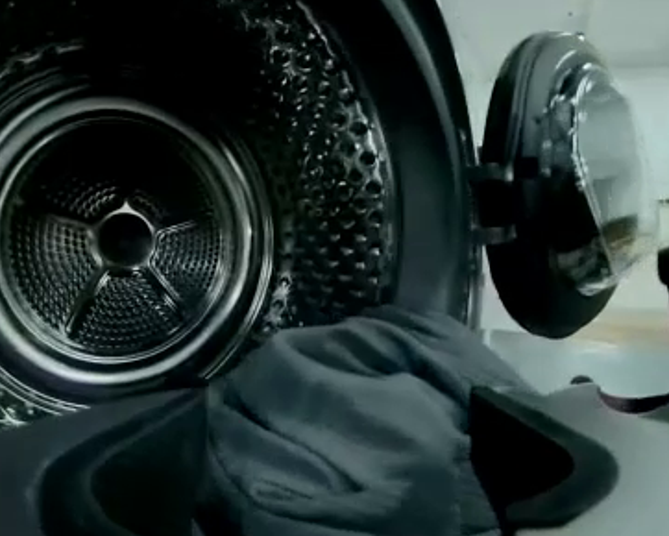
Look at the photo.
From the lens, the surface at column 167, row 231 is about 47 centimetres away.
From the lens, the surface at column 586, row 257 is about 27 centimetres away.
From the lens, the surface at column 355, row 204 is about 46 centimetres away.
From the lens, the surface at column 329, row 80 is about 35 centimetres away.
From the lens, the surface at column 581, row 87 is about 23 centimetres away.
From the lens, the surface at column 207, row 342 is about 52 centimetres away.
